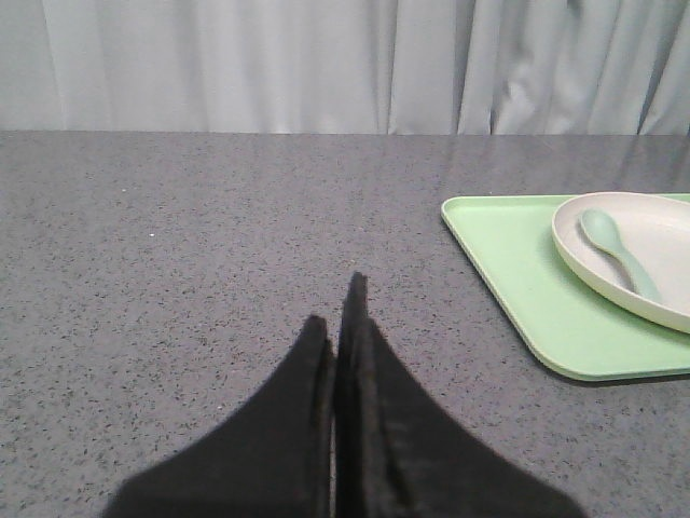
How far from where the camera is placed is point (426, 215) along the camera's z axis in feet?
1.86

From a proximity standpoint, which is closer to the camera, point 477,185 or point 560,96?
point 477,185

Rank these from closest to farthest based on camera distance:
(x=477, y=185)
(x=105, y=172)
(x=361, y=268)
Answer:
(x=361, y=268), (x=105, y=172), (x=477, y=185)

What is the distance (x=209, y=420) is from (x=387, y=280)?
0.20 m

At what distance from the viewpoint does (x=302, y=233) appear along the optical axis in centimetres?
51.7

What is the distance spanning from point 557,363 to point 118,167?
1.674ft

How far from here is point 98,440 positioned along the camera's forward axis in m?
0.30

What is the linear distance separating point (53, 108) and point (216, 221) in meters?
0.34

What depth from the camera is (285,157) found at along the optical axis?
68.4 cm

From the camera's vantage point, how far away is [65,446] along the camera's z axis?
0.30 metres

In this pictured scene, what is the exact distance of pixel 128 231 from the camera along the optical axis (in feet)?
1.63

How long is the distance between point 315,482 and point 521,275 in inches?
17.22

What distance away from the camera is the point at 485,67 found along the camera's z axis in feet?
2.50

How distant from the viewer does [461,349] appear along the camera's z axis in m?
0.39

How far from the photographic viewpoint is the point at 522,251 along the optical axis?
508 millimetres

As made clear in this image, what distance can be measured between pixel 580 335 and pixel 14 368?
397 millimetres

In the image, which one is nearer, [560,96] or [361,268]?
[361,268]

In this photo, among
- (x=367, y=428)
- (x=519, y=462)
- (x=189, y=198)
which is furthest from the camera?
(x=189, y=198)

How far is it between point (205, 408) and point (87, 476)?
0.07 m

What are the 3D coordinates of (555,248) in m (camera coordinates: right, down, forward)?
(0.204, 0.013, 0.516)

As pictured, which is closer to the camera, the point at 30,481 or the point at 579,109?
the point at 30,481

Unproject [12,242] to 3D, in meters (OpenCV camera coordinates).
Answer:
(-0.294, 0.006, 0.470)

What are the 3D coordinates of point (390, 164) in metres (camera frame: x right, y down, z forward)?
(0.058, -0.091, 0.686)
